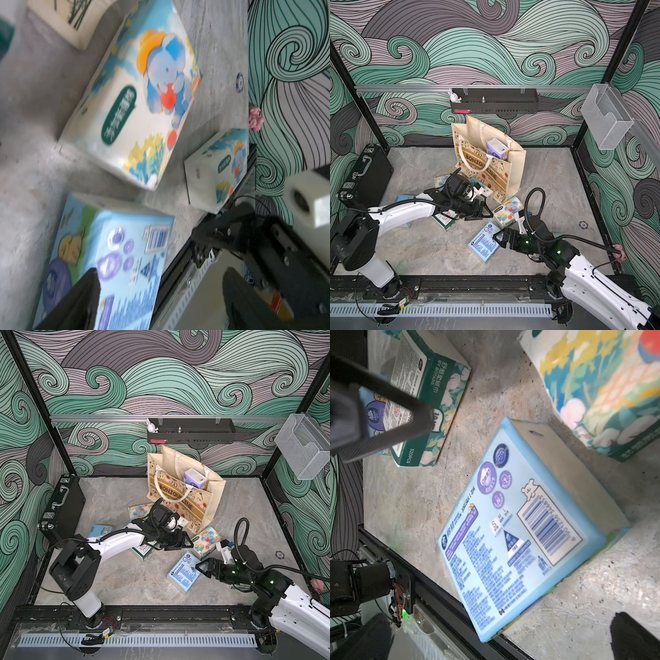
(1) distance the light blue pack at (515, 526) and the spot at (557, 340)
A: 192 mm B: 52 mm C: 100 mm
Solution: C: 100 mm
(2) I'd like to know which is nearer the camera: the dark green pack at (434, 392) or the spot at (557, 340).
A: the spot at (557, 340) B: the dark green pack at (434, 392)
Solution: A: the spot at (557, 340)
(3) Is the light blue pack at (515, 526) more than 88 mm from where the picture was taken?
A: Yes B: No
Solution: A: Yes
